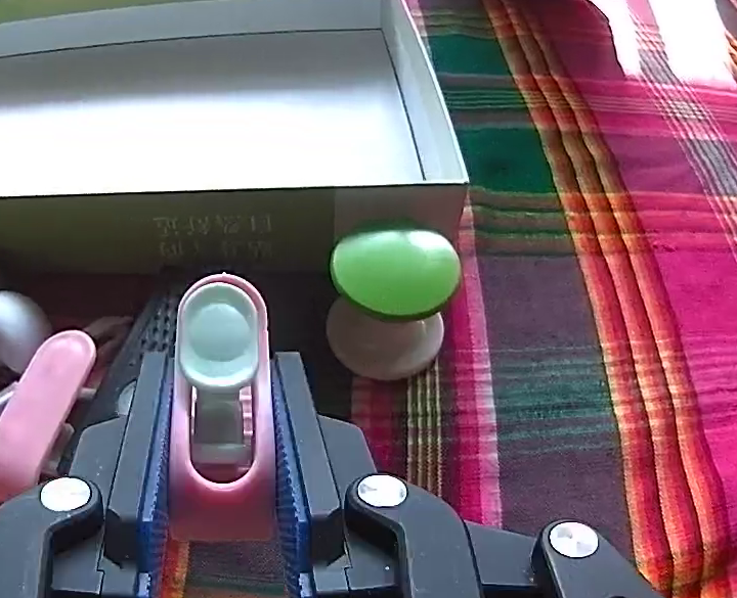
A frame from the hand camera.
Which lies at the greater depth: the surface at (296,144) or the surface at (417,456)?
The surface at (296,144).
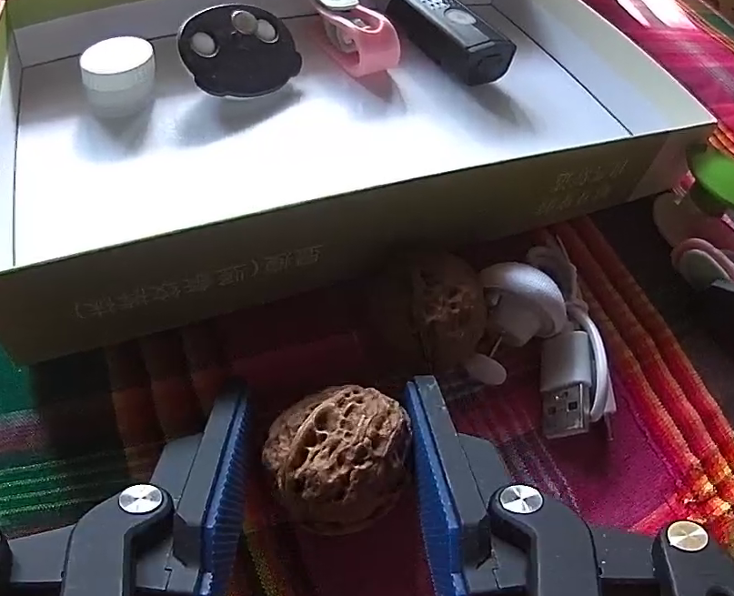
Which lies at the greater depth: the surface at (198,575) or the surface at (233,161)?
The surface at (233,161).
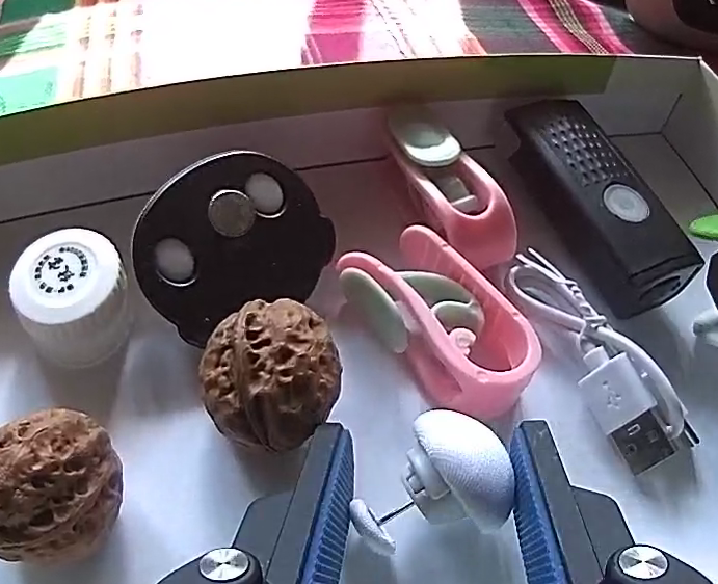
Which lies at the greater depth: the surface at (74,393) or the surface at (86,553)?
The surface at (74,393).
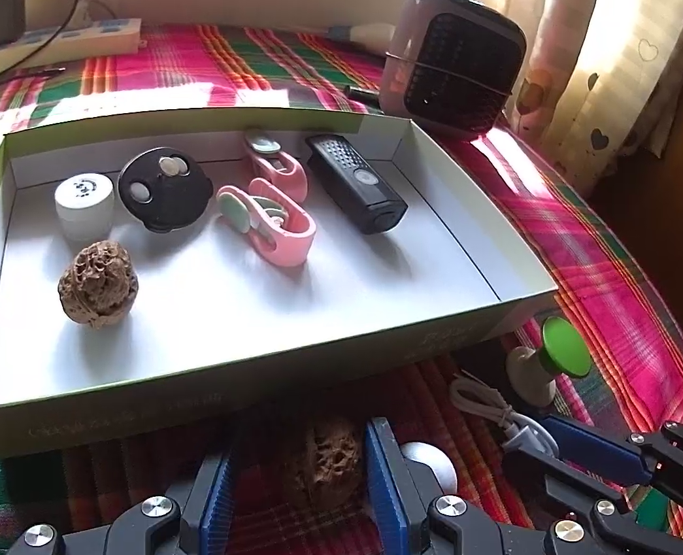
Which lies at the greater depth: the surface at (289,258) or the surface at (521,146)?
The surface at (521,146).
